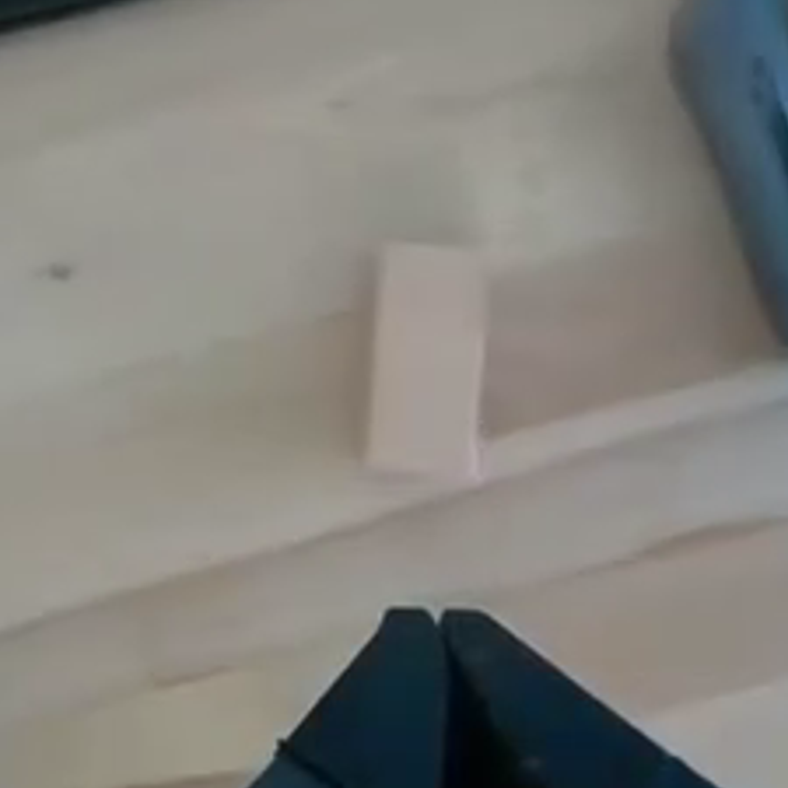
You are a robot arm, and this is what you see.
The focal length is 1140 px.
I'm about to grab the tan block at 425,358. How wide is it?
approximately 0.034 m

